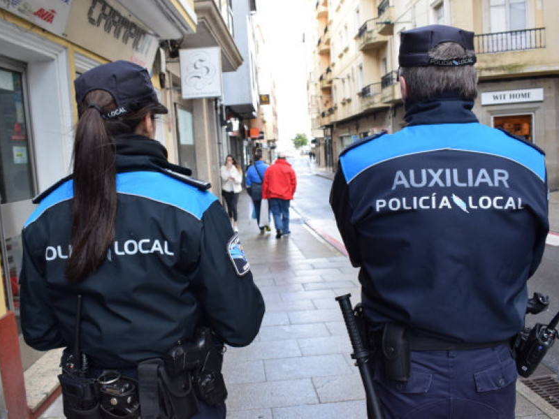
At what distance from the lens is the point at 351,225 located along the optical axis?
1951 millimetres

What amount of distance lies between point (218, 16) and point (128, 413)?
942cm

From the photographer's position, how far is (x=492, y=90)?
717 inches

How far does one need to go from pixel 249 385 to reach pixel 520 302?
2.62m

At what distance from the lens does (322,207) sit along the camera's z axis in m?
17.8

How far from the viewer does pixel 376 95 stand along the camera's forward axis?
25549 mm

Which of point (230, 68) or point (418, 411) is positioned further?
point (230, 68)

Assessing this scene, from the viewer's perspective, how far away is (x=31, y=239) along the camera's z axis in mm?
1820

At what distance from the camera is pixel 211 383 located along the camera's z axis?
70.9 inches

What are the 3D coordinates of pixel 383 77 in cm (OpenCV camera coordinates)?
(510, -647, 2543)

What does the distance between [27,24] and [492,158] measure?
395 centimetres

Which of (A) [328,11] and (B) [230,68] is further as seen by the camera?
(A) [328,11]

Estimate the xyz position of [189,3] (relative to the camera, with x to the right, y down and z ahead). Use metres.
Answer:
(-1.42, -3.27, 8.12)

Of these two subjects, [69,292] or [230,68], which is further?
[230,68]

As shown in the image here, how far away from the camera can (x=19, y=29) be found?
410cm

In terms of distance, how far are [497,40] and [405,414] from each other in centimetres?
1861

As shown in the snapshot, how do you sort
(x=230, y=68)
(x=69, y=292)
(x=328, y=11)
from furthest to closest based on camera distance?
1. (x=328, y=11)
2. (x=230, y=68)
3. (x=69, y=292)

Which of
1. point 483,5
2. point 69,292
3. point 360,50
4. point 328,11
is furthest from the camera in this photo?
point 328,11

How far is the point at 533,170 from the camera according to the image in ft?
6.08

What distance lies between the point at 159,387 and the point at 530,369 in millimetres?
1364

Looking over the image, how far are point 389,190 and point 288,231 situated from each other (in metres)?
9.72

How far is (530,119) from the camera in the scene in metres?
18.4

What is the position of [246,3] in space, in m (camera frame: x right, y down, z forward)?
(-1.48, -9.13, 22.82)
